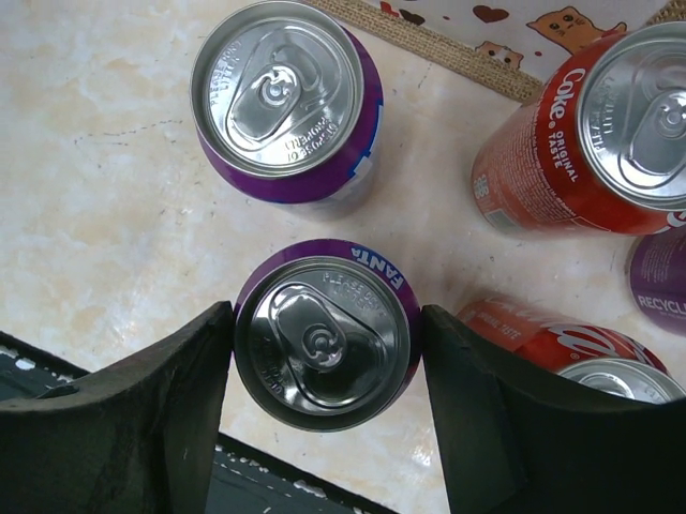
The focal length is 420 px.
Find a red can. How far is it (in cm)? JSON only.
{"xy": [590, 155], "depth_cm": 12.1}
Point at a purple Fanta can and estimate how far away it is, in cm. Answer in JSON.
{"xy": [286, 95], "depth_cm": 12.8}
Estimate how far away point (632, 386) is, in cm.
12.1
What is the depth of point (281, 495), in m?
0.243
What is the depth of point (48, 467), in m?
0.058
